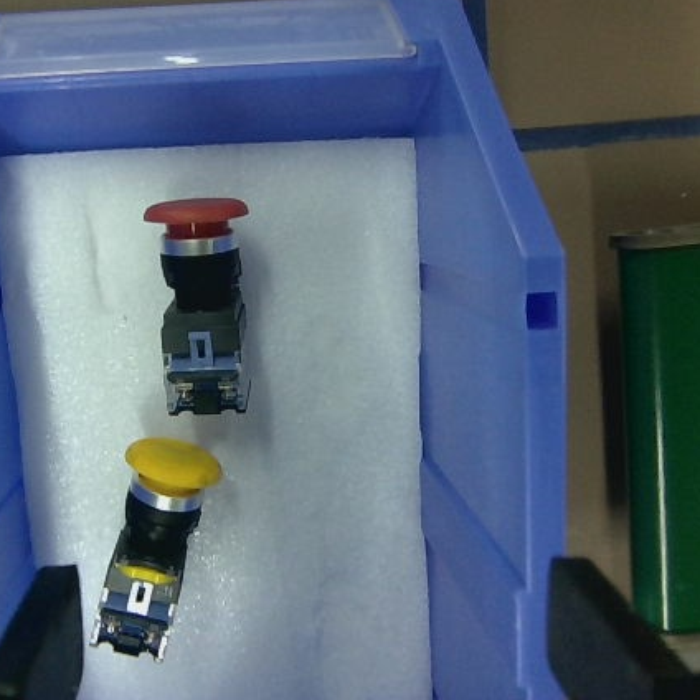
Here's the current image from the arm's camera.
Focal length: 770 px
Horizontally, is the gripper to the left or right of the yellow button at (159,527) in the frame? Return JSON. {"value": "right"}
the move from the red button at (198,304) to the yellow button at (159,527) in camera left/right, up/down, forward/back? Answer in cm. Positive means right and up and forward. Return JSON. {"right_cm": -1.6, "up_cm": -8.5, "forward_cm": 1.1}
